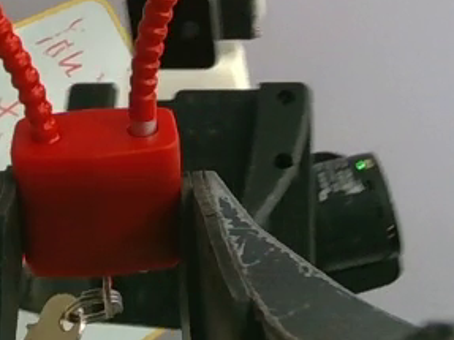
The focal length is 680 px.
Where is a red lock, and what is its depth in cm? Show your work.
Pixel: (97, 179)
Opposite edges: (95, 109), (98, 275)
Size in pixels = √((98 - 95)² + (275 - 109)²) = 166 px
True size ≈ 3.3 cm
Depth = focal length · true size / size in pixels = 680 · 3.3 / 166 = 13.5 cm
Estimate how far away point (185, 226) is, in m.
0.127
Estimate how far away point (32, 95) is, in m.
0.129
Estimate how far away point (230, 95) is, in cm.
29.6
